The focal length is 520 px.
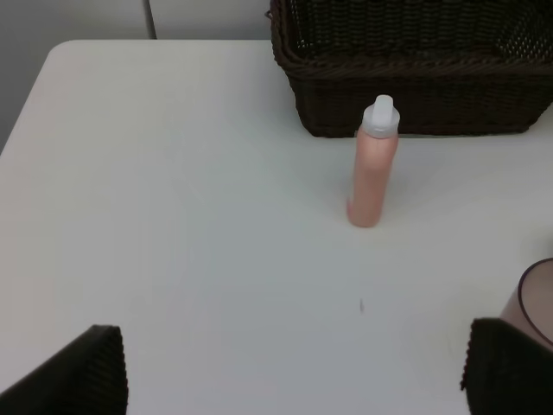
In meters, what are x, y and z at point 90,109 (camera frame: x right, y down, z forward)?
(-0.206, -0.109, 0.571)

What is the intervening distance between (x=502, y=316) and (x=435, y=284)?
95mm

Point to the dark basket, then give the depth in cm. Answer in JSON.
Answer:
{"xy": [415, 69], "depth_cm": 45.9}

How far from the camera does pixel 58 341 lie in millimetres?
394

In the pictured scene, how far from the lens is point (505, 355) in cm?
10.4

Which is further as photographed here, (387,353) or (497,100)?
(497,100)

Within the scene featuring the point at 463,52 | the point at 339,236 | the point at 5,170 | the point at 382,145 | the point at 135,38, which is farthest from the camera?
the point at 135,38

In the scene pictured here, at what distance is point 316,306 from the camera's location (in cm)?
41.4

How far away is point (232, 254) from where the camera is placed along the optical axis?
44.7 centimetres

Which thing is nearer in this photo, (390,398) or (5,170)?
(390,398)

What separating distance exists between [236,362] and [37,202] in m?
0.245

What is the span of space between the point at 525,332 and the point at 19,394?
273mm

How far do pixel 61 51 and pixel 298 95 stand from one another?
32.3 cm

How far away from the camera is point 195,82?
60.4 cm

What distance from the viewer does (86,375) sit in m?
0.100

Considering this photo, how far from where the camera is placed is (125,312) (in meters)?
0.410

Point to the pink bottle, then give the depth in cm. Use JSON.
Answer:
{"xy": [374, 163], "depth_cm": 40.6}

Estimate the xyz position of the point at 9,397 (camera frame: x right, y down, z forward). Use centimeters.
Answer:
(-4.5, 3.1, 8.8)

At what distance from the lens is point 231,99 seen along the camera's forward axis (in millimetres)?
585
